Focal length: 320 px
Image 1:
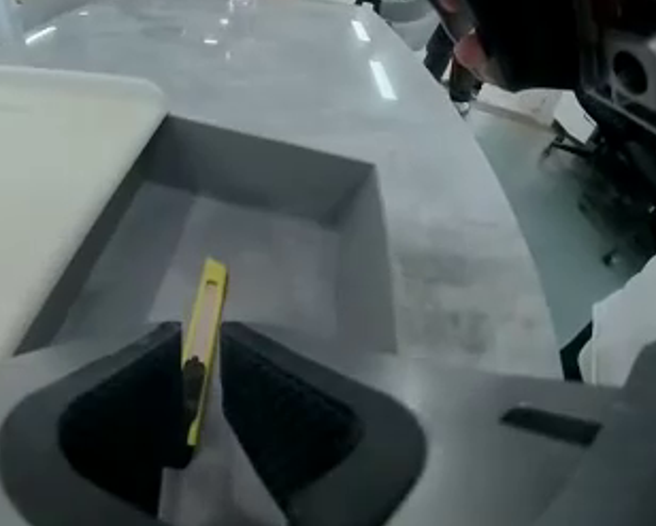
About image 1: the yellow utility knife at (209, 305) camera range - 15.6 centimeters
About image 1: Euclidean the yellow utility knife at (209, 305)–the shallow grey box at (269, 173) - 8.5 centimeters
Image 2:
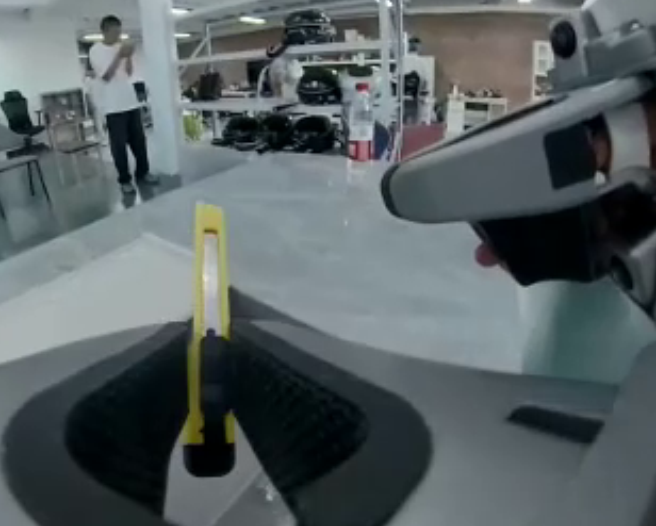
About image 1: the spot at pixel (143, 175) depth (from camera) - 17.9 centimeters
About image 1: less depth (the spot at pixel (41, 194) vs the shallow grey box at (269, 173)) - the spot at pixel (41, 194)
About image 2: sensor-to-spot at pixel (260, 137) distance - 253.8 centimeters
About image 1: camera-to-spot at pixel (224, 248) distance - 18.3 centimeters
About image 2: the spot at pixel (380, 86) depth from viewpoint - 196.0 centimeters
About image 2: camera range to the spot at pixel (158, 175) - 281.6 centimeters
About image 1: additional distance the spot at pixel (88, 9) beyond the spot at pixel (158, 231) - 20.9 centimeters
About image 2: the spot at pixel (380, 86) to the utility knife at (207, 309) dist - 220.2 centimeters
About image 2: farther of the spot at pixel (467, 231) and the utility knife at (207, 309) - the spot at pixel (467, 231)
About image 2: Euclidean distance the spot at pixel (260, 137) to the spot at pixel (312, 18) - 105.7 centimeters
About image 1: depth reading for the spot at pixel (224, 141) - 16.8 centimeters
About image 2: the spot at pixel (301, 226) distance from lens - 57.9 centimeters
